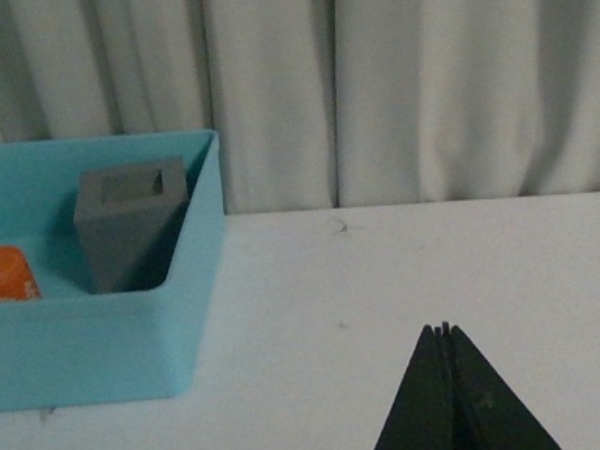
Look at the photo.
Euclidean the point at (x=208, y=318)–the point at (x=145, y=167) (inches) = 5.9
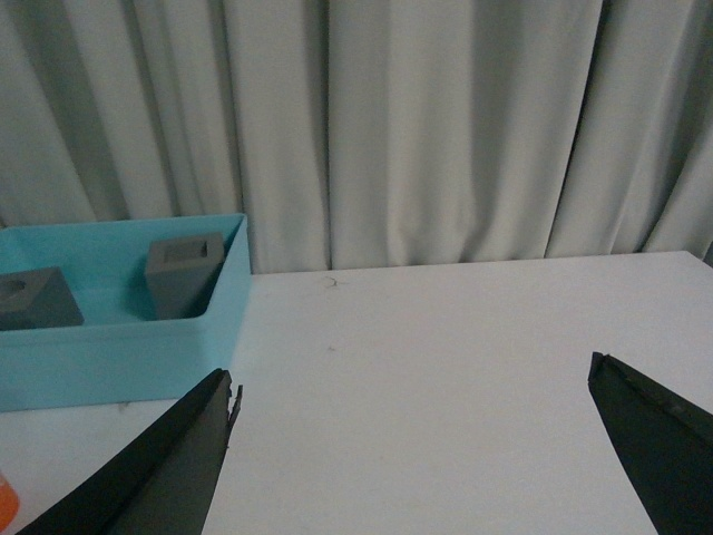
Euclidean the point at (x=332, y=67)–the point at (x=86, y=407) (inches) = 17.5
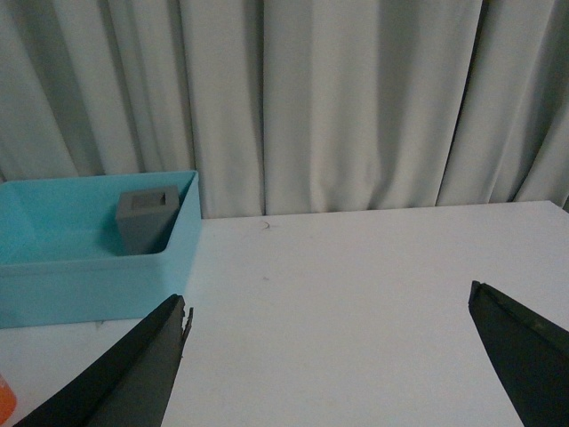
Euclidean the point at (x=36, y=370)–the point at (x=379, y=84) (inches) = 23.5
